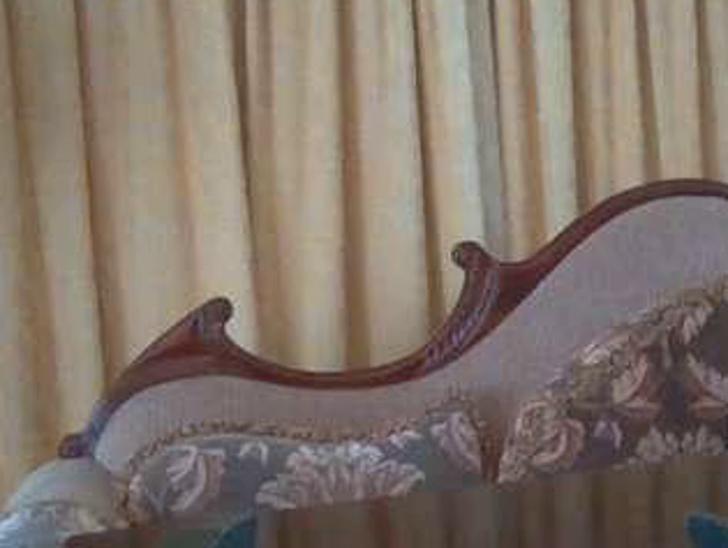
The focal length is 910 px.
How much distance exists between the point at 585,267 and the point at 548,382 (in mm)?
289

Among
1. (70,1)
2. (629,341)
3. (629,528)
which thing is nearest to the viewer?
(629,528)

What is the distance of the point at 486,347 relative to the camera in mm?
2012

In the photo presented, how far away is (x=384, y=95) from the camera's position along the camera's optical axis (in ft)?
8.19

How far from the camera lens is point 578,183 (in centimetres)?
259.9

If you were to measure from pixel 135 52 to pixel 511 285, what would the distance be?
115.4 cm

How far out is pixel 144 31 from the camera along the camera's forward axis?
95.15 inches

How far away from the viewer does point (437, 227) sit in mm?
2527

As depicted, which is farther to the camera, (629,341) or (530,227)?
(530,227)

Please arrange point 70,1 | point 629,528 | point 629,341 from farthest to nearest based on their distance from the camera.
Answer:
point 70,1 → point 629,341 → point 629,528

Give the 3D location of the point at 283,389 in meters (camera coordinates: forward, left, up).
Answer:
(1.936, 0.168, -0.246)

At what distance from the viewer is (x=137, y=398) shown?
6.245 ft

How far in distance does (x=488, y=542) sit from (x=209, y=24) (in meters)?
1.98

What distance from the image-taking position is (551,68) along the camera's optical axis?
2563 mm

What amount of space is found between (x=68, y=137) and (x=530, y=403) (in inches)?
54.05

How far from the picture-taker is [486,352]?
2.01 m

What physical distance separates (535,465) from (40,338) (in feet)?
4.51

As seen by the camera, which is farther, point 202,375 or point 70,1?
point 70,1

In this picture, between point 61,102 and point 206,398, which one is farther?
point 61,102

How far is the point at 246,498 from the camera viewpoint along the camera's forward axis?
64.94 inches

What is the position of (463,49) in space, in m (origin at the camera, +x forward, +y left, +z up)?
(2.480, -0.272, 0.603)

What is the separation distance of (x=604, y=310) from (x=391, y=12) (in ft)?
3.39

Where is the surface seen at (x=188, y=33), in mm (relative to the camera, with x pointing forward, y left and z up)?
(2421, 448, 618)
